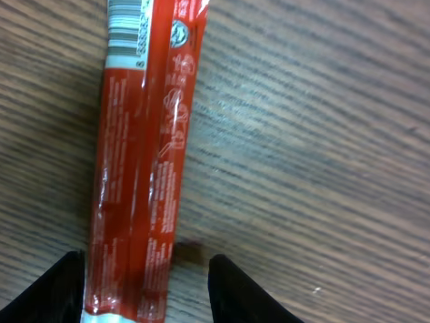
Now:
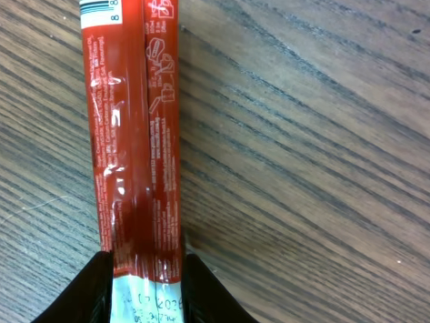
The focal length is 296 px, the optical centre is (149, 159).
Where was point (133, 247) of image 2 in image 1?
moved
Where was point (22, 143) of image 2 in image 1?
[425, 201]
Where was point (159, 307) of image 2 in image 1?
out of view
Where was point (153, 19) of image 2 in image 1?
moved
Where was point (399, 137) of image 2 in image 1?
out of view
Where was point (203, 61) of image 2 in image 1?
out of view
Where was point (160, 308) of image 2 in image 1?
out of view
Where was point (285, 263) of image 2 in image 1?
out of view
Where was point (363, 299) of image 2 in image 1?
out of view
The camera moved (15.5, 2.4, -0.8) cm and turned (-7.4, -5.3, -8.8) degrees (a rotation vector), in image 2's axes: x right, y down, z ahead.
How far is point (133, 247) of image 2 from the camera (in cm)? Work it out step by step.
Same point in image 1: it moved, so can't triangulate
Depth by eye ≈ 9.2 cm
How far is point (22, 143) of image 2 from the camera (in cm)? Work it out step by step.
Same point in image 1: (425, 201)
Lens distortion: small
Without the rotation = (425, 201) rotated by (7.4, 5.3, 8.8) degrees = (467, 212)
Shift in x = 467 − 22 = 445 px
Pixels from centre = 467 − 149 = 318 px
Depth = (focal length × move right − pixels from centre × move ahead) / shift = (296 × 15.5 − 318 × (-0.8)) / 445 = (4588 − (-254.4)) / 445 = 4842.4 / 445 = 10.9 cm
